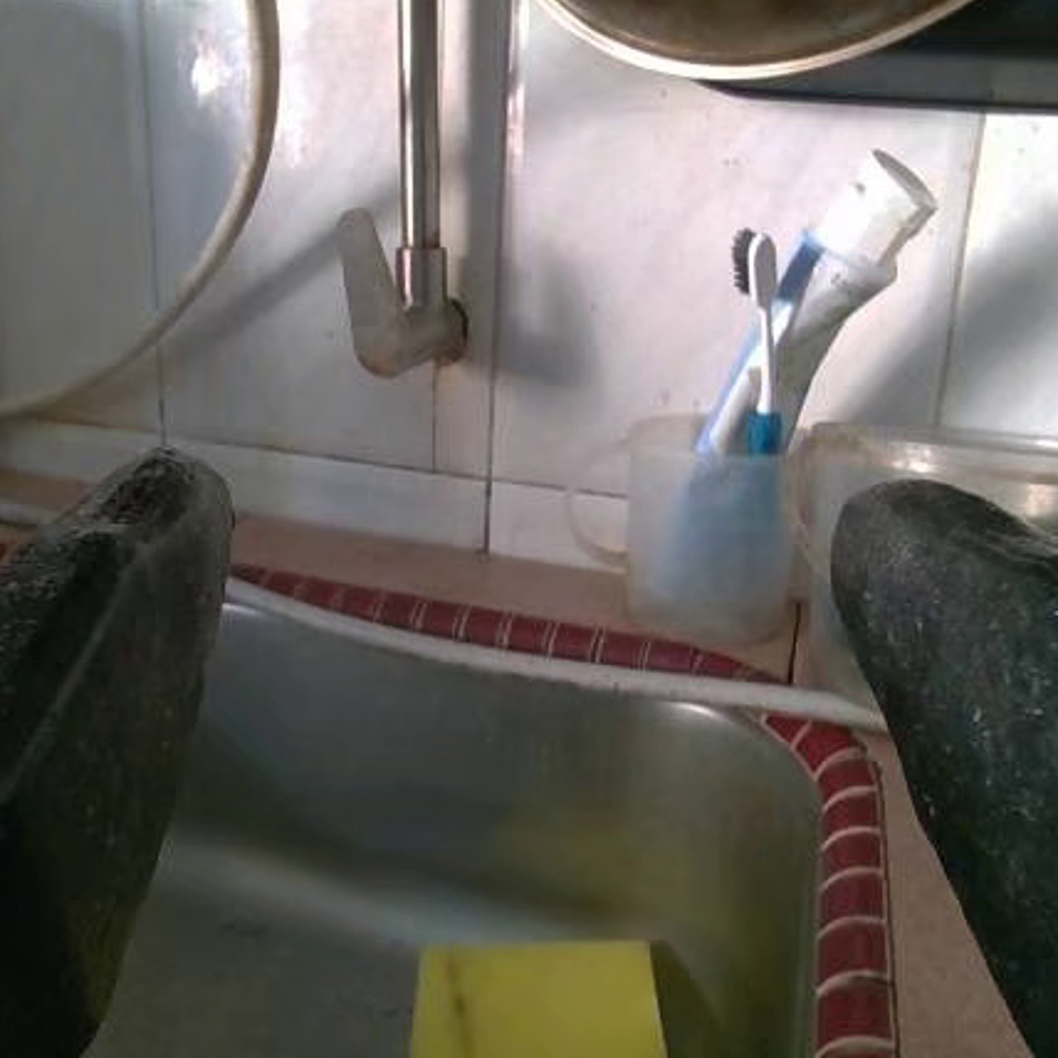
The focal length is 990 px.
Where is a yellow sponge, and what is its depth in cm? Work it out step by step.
Pixel: (537, 997)
Opposite edges: (416, 999), (656, 999)
Span in the image = 656 − 416 = 240 px
Physical span ≈ 9.3 cm
Distance from the camera = focal length × physical span ÷ span in the image = 990 × 9.3 ÷ 240 = 38.4 cm
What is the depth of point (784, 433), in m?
0.372
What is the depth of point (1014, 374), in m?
0.390
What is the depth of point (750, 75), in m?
0.367
